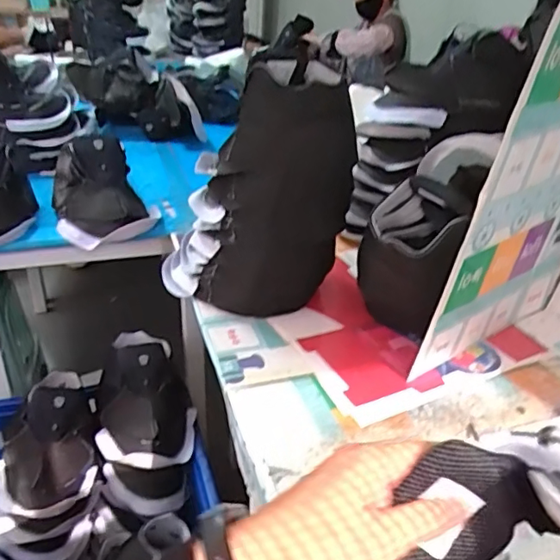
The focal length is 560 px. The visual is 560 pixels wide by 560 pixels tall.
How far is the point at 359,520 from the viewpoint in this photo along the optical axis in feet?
0.977

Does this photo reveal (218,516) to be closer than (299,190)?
Yes

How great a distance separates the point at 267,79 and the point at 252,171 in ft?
0.488

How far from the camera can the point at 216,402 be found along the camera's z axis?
114.2cm

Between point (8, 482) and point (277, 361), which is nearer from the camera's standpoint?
point (277, 361)

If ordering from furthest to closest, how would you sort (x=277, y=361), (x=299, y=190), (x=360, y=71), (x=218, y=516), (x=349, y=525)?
(x=360, y=71) > (x=277, y=361) > (x=299, y=190) > (x=218, y=516) > (x=349, y=525)

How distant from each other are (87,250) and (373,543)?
896 mm

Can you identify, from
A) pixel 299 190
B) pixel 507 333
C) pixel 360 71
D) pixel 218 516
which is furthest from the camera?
pixel 360 71

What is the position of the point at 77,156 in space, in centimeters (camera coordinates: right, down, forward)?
(-38.4, -23.5, 105.8)

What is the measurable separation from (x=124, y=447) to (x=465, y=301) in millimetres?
703

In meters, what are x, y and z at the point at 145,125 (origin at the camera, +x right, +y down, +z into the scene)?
(-0.391, -0.448, 1.615)

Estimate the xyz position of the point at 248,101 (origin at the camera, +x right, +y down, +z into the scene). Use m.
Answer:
(-0.045, -0.253, 0.789)

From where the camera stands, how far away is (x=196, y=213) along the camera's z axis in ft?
2.844

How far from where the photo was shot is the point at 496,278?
0.736 meters

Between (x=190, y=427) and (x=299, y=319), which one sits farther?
(x=190, y=427)

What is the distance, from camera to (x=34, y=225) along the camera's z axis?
1054 millimetres

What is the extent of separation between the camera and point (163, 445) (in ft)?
3.513

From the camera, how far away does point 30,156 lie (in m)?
1.283

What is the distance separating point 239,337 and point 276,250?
14.4cm

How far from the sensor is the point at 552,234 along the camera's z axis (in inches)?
31.73

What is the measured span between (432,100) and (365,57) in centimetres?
165.3

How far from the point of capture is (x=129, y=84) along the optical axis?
1556mm

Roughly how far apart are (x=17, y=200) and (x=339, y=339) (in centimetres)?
70.6
